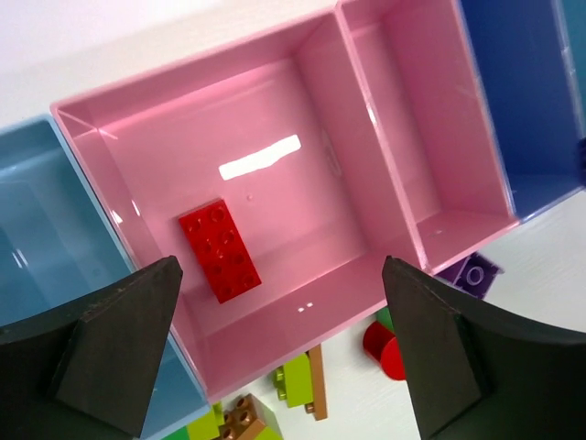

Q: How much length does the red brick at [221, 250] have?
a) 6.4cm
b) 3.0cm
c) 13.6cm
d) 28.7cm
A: a
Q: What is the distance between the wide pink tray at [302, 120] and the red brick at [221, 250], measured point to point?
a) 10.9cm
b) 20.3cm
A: a
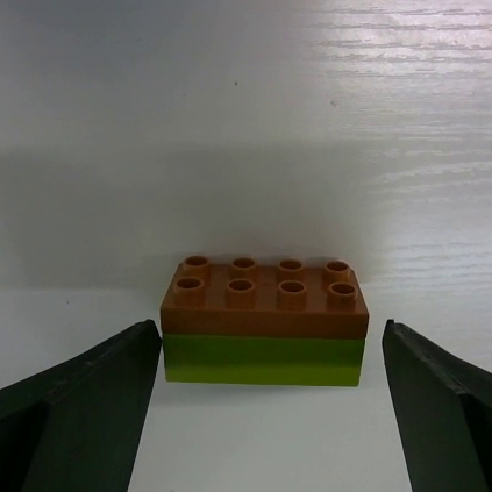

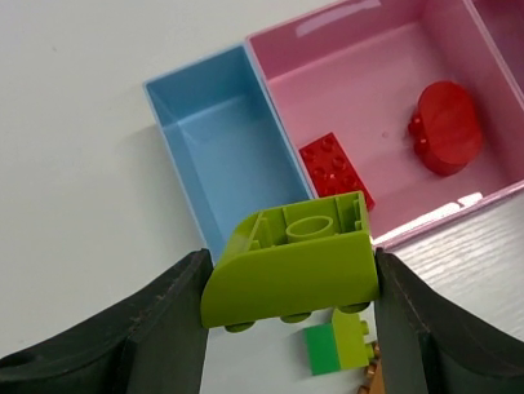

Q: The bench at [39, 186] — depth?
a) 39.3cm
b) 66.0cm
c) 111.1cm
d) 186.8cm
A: a
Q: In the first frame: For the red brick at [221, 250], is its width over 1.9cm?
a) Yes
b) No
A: a
